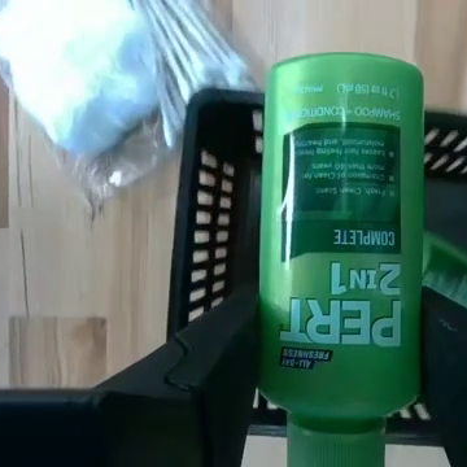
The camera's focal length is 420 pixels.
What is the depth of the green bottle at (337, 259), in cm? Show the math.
Actual size ≈ 3.5 cm
Opposite edges: (261, 258), (421, 262)
Size in pixels = √((421 − 261)² + (262 − 258)²) = 160 px
Distance from the camera = focal length × actual size ÷ size in pixels = 420 × 3.5 ÷ 160 = 9.2 cm
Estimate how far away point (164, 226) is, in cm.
19.3
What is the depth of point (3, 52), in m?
0.172
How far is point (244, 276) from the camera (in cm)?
18.9
